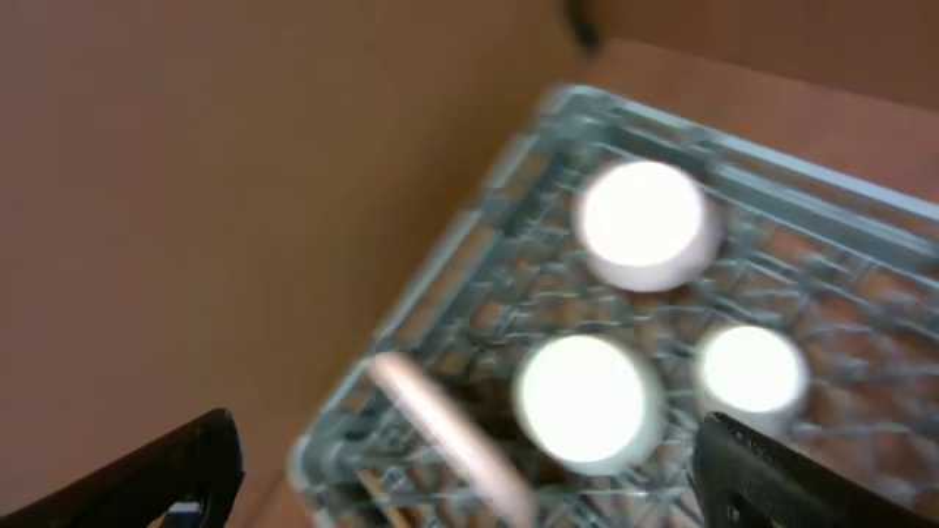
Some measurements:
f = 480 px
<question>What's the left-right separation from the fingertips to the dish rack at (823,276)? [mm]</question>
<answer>300 mm to the right.</answer>
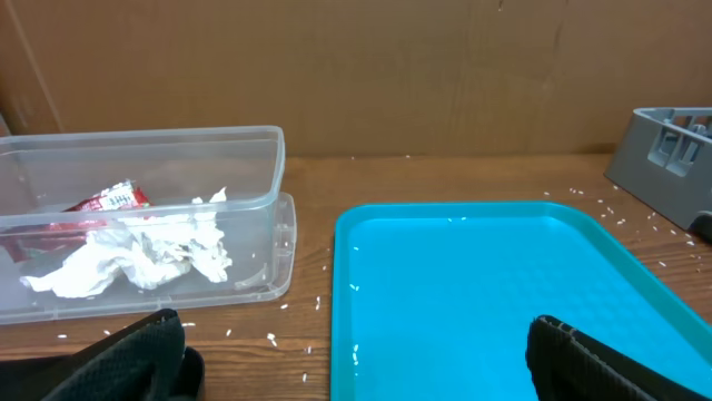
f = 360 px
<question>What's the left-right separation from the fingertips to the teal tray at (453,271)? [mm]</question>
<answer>97 mm to the right.</answer>
